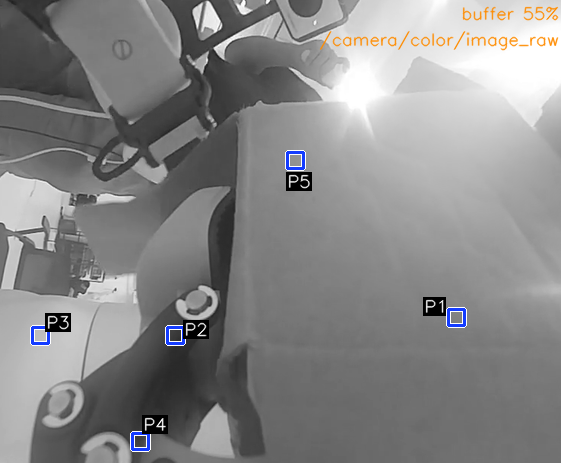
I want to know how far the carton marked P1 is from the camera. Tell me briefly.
That's 7.0 cm.

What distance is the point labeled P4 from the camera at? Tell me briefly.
About 6.1 cm.

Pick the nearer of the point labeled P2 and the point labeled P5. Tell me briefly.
It's the point labeled P2.

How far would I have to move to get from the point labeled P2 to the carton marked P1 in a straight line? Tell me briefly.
I get 5.5 cm.

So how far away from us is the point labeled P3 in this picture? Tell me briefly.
37.3 cm, roughly.

